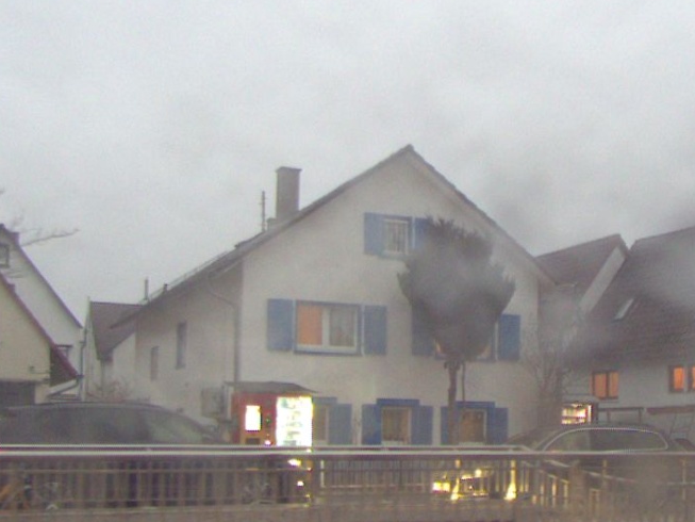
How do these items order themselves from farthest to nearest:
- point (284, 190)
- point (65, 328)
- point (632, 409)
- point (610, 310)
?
1. point (65, 328)
2. point (610, 310)
3. point (632, 409)
4. point (284, 190)

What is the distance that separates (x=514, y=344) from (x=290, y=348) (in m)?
6.00

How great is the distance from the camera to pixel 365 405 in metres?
25.0

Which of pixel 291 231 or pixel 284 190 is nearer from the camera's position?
pixel 291 231

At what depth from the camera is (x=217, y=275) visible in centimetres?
2622

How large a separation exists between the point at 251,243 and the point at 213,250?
0.90 meters

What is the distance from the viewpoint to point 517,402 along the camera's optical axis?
26.6 meters

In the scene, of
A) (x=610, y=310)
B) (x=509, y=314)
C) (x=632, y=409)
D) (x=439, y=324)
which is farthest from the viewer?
(x=610, y=310)

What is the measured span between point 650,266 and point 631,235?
329cm

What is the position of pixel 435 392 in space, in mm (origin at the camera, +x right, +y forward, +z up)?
(2213, 25794, -3120)

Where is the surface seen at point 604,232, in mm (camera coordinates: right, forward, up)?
(10966, 44699, 1120)

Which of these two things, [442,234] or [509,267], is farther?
[509,267]

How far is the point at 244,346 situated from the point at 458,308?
198 inches

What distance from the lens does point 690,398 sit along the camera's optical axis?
3122 cm

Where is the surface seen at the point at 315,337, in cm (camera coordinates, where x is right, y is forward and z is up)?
(-74, 2511, -176)

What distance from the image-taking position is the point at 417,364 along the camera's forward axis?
2575 centimetres

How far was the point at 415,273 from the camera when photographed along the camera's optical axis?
78.9ft

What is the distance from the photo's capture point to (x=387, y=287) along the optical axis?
25769 millimetres

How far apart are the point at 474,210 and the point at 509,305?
250 cm

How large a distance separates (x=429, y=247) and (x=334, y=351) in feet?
11.0

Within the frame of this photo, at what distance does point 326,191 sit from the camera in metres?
25.4

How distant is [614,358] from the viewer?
39.5m

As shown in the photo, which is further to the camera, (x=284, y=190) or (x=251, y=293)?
(x=284, y=190)
